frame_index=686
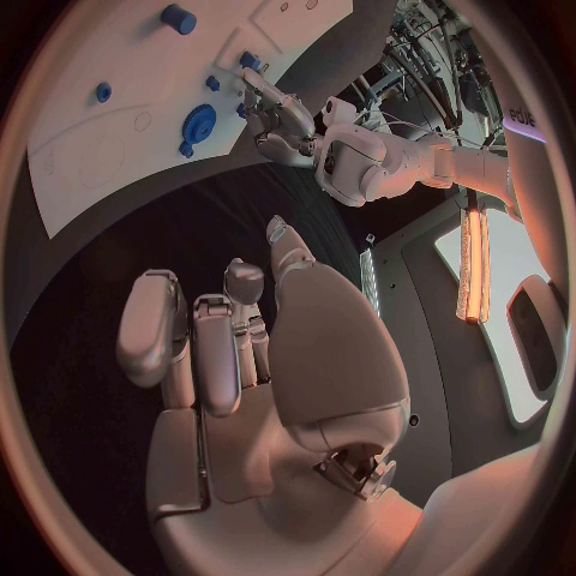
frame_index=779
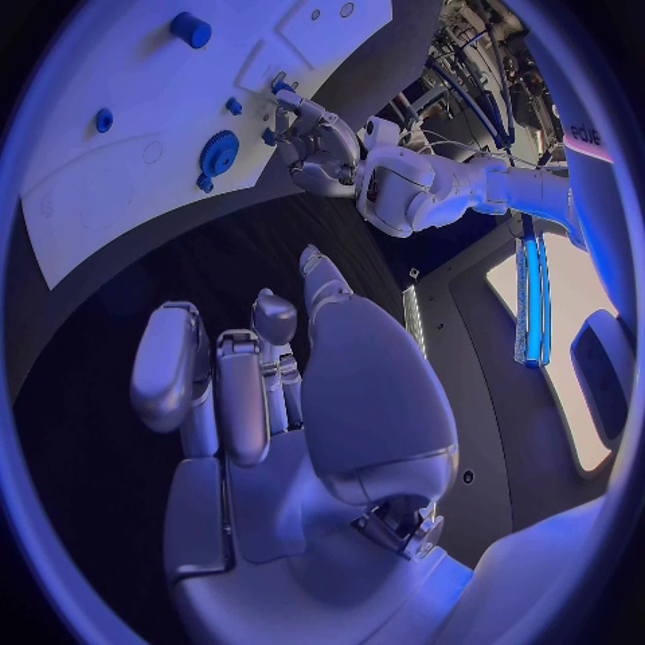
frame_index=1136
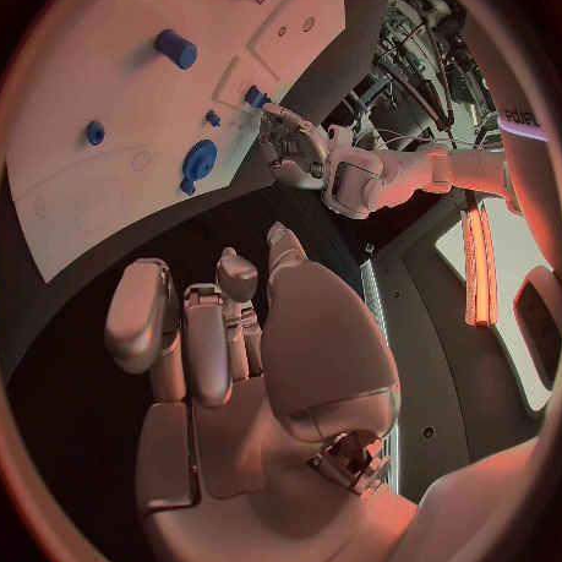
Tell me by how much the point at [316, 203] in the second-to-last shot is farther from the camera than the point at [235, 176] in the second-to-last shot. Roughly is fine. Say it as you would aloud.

one hundred thirty-four centimetres

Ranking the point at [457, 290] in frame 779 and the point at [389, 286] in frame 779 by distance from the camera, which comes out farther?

the point at [389, 286] in frame 779

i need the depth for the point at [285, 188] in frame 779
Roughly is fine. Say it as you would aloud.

fifty-three centimetres

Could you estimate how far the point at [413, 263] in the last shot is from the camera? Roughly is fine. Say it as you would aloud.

one hundred eighty-six centimetres

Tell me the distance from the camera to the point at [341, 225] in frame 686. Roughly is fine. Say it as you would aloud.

two hundred fifty-nine centimetres

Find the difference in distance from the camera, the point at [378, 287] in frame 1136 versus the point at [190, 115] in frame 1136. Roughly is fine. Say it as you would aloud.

two hundred four centimetres

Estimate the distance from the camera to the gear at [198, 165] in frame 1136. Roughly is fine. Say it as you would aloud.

twenty centimetres

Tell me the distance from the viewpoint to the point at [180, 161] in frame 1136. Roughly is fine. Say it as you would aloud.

eighteen centimetres

